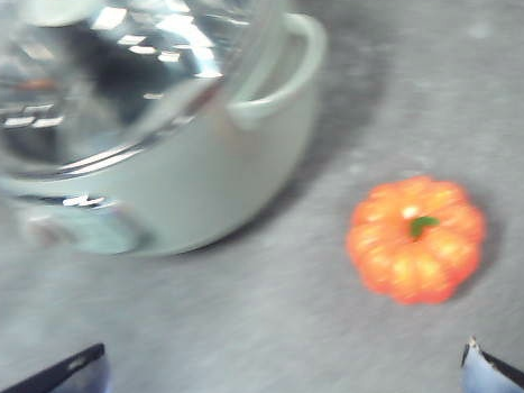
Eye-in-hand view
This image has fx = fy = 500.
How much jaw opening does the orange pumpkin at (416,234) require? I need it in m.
0.080 m
